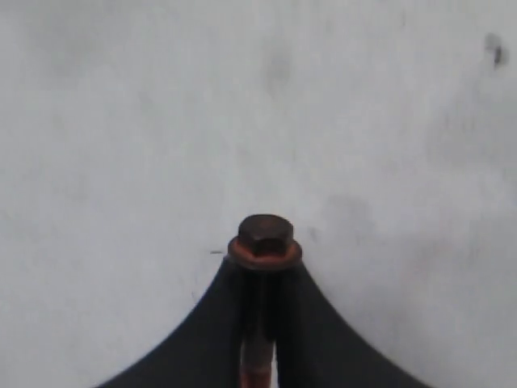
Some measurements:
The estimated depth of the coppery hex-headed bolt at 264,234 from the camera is 10.1 centimeters.
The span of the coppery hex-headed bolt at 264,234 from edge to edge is 1.4 centimeters.
